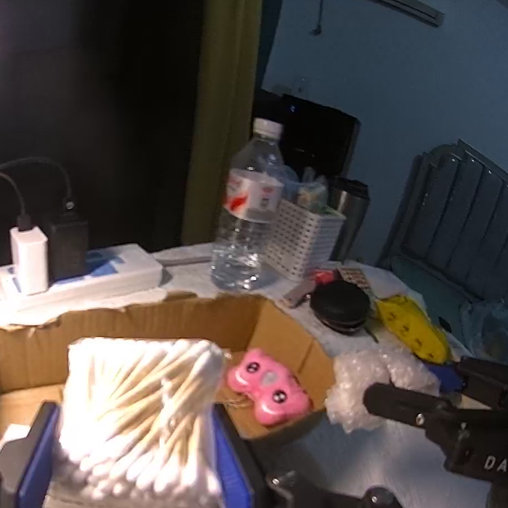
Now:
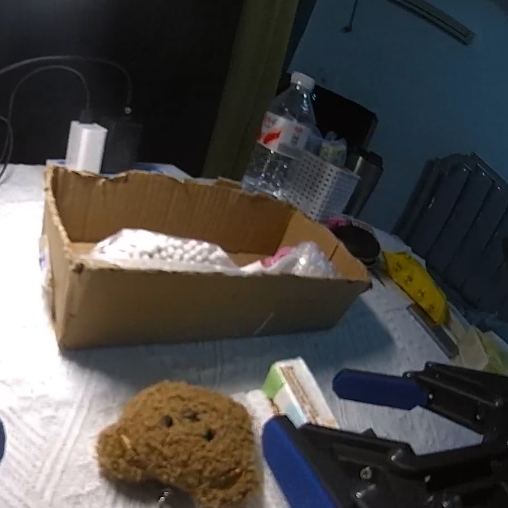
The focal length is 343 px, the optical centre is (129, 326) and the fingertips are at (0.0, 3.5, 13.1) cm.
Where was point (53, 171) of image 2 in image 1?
out of view
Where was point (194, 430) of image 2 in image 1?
out of view
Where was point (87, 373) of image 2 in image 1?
out of view
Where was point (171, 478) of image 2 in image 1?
out of view
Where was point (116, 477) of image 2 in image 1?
out of view
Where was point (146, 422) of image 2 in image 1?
out of view
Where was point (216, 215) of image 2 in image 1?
[172, 329]
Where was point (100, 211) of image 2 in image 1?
[39, 357]
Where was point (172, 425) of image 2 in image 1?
out of view
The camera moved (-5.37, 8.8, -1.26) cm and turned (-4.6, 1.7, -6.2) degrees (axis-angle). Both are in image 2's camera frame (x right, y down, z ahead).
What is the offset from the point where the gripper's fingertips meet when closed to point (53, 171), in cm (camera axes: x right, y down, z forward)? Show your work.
Same point in image 1: out of view, so can't triangulate
Depth ≈ 22.7 cm
Right of the camera ≈ -5.5 cm
Down from the camera ≈ -11.3 cm
From the fingertips = (right, down, depth) − fingertips = (-5.5, -11.3, 22.7) − (0.0, 3.5, 13.1) = (-5.5, -14.8, 9.6) cm
Would closing now pinch that exact spot? no
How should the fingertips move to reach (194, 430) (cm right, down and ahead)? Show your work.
Same point in image 1: out of view, so can't triangulate
Depth ≈ 14.0 cm
Right of the camera ≈ 2.8 cm
Down from the camera ≈ 4.5 cm
From the fingertips = (right, down, depth) − fingertips = (2.8, 4.5, 14.0) − (0.0, 3.5, 13.1) = (2.8, 1.0, 0.9) cm
Would closing now pinch that exact spot? maybe
